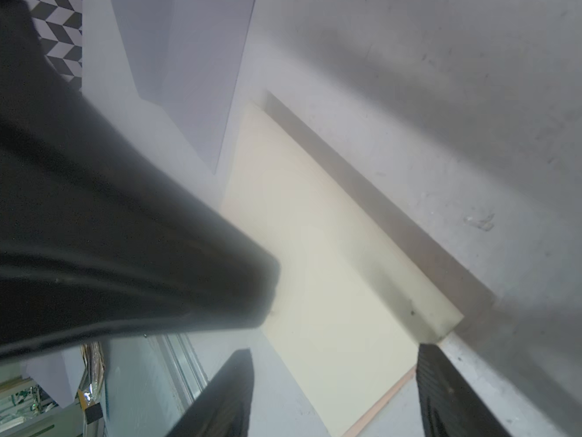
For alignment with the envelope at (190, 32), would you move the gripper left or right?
left
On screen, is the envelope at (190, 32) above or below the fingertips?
above
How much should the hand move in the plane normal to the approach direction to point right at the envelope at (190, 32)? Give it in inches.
left by 3.3 in; up by 3.3 in
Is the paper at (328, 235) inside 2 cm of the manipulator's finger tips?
no
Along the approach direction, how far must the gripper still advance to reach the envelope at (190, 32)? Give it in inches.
about 6.5 in
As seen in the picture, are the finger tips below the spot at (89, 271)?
yes
